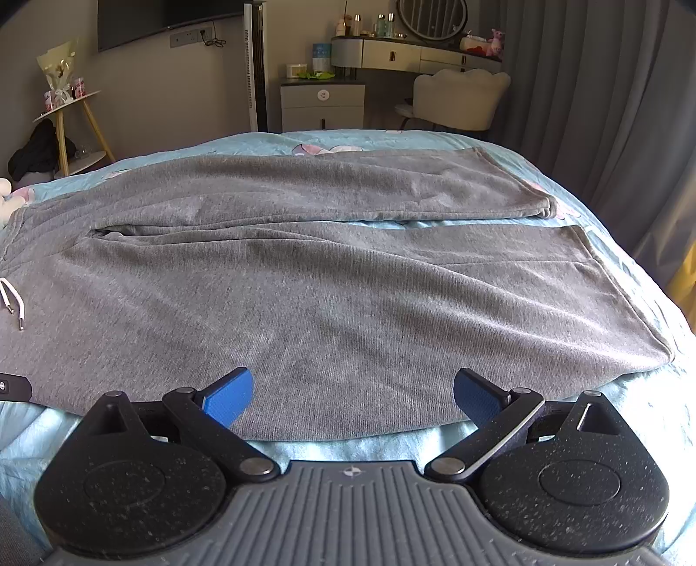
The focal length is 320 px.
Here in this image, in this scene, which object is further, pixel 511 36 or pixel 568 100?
pixel 511 36

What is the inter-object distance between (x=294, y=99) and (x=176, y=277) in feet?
4.348

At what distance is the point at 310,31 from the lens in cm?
131.0

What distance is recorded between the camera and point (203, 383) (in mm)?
211

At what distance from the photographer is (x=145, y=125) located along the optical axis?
4.817 feet

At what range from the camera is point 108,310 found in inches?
10.00

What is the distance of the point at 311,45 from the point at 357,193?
1573 mm

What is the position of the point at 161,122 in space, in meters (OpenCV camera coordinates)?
(-1.142, -1.030, 1.490)

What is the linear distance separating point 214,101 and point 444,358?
192.9 cm

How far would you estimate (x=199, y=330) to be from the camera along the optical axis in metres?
0.246

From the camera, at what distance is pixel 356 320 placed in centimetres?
26.3

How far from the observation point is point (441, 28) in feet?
4.463

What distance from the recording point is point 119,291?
0.893 ft

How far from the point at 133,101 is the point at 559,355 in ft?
7.228

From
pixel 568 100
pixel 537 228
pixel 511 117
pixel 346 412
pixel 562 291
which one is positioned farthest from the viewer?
pixel 511 117

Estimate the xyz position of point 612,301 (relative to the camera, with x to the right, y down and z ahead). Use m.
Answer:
(0.305, 0.007, 0.293)

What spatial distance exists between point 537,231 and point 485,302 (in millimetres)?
199

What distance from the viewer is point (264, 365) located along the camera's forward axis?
0.754ft

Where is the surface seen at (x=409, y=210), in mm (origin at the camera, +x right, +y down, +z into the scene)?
(68, -101, 379)

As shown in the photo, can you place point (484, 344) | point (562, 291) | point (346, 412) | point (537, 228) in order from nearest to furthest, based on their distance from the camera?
point (346, 412) < point (484, 344) < point (562, 291) < point (537, 228)

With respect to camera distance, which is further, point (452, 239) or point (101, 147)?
point (101, 147)

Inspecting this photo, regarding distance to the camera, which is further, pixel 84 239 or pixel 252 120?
pixel 252 120

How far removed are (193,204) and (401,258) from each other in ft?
0.835
